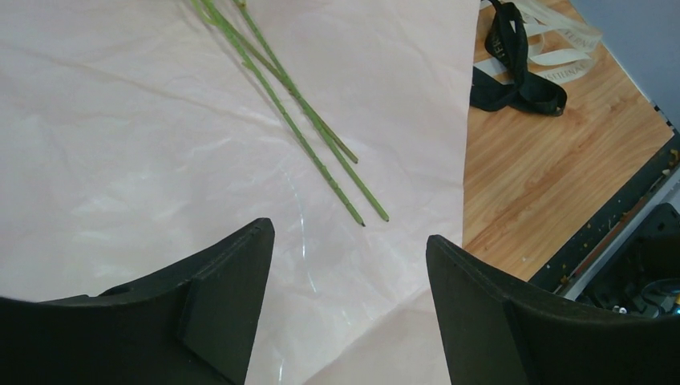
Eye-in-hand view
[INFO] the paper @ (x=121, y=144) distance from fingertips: 233 millimeters
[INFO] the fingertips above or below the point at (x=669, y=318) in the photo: above
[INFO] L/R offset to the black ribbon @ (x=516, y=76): right by 202 millimeters
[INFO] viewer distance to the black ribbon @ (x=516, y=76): 416 millimeters
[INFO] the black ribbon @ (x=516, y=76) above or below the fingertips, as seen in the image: above
